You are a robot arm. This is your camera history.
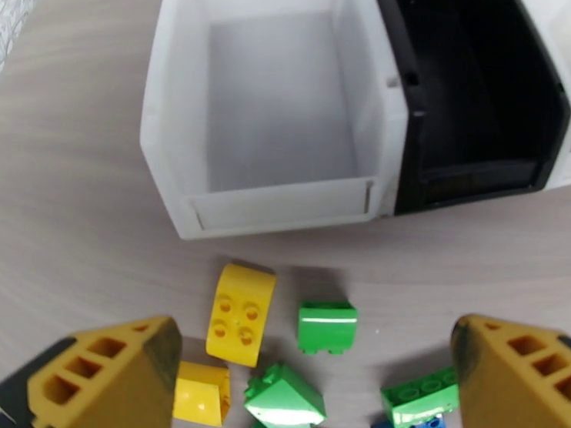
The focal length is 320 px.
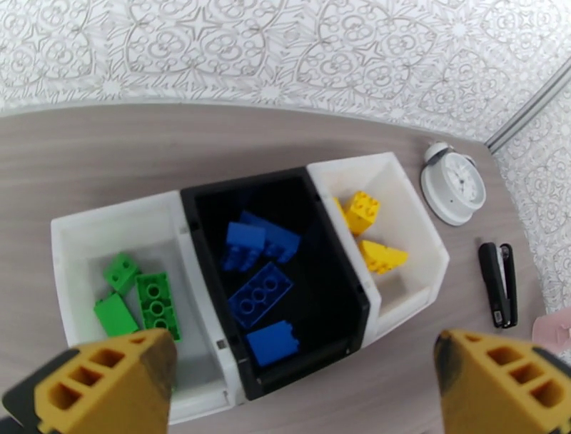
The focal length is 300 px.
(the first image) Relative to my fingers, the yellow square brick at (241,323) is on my left.
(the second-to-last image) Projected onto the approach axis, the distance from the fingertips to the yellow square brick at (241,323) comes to 2 inches.
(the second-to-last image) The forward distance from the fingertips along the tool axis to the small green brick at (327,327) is 2 inches.
